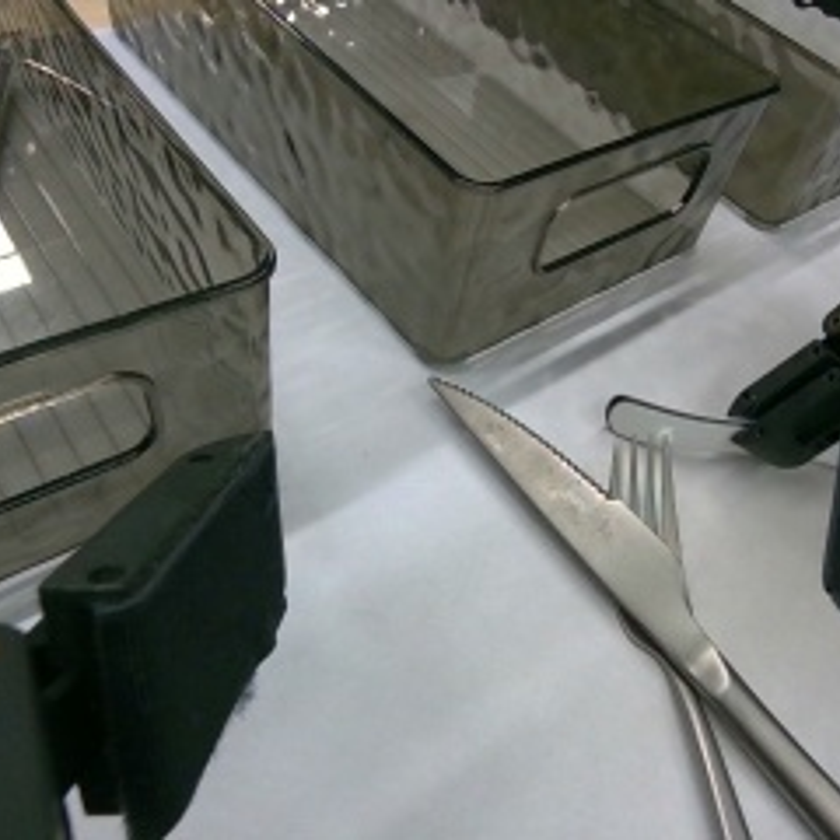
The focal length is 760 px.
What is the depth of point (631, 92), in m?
0.330
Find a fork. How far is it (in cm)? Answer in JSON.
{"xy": [642, 491], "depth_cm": 24.9}
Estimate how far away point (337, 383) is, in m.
0.253
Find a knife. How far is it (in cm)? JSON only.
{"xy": [628, 558], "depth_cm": 22.4}
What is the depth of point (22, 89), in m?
0.310
